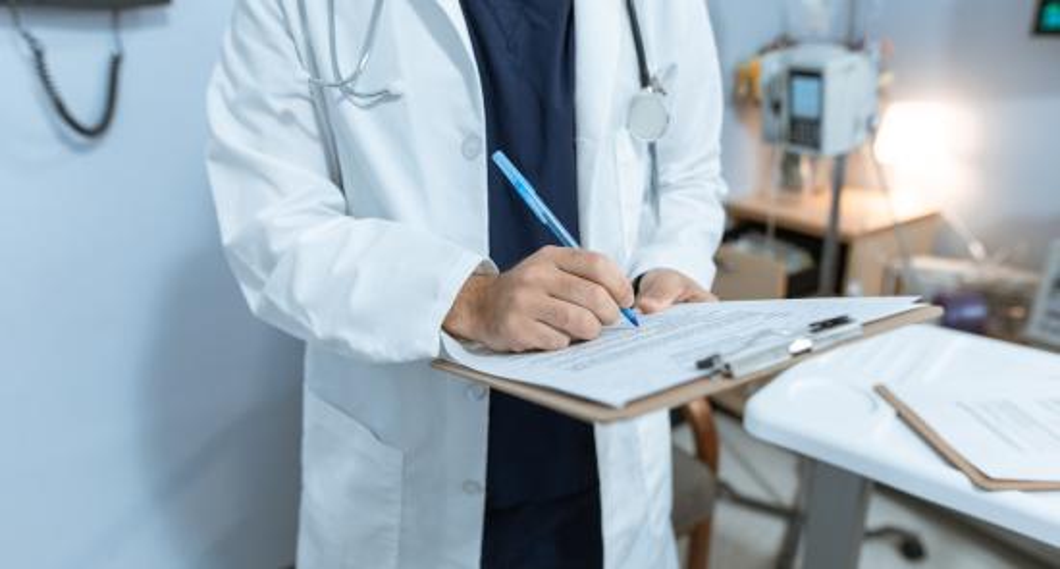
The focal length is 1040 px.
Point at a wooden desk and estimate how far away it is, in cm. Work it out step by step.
Position in the image: (854, 228)
Edges: (727, 205), (933, 243)
Apparent size = √((933 − 727)² + (243 − 205)²) = 209 px
Real size ≈ 38.3 cm
Depth = focal length × real size / apparent size = 1040 × 38.3 / 209 = 190.6 cm
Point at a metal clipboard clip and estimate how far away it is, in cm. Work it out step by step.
Position in the image: (781, 348)
Edges: (698, 369), (860, 325)
Apparent size = √((860 − 698)² + (369 − 325)²) = 168 px
Real size ≈ 9.9 cm
Depth = focal length × real size / apparent size = 1040 × 9.9 / 168 = 61.3 cm
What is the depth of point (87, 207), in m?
1.07
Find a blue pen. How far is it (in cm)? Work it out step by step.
Position in the image: (542, 211)
Edges: (494, 153), (638, 325)
Apparent size = √((638 − 494)² + (325 − 153)²) = 224 px
Real size ≈ 16.3 cm
Depth = focal length × real size / apparent size = 1040 × 16.3 / 224 = 75.7 cm
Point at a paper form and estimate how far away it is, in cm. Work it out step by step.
Position in the image: (663, 344)
Edges: (451, 359), (914, 298)
Apparent size = √((914 − 451)² + (359 − 298)²) = 467 px
Real size ≈ 28.4 cm
Depth = focal length × real size / apparent size = 1040 × 28.4 / 467 = 63.2 cm
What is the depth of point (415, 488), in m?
0.88
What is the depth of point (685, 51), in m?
0.92
